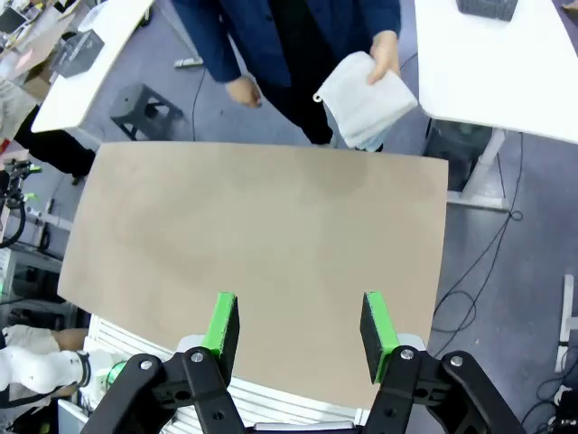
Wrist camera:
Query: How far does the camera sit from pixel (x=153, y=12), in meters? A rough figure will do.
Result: 2.92 m, roughly.
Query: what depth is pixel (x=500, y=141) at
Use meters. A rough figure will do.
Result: Around 0.94 m.
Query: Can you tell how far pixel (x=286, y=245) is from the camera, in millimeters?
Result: Its depth is about 787 mm.
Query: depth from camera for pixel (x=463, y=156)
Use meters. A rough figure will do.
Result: Roughly 1.30 m.
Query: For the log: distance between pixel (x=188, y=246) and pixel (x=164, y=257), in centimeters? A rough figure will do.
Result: Best guess: 8 cm.
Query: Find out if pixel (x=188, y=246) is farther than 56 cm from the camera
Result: yes
